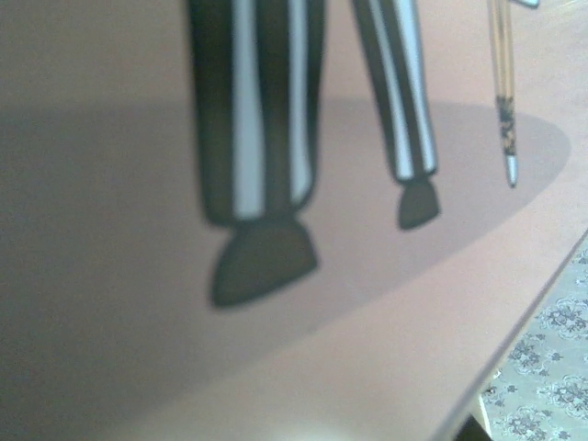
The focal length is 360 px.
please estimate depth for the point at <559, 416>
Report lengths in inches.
21.0 inches
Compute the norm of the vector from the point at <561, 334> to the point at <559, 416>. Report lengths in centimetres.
11.9 centimetres
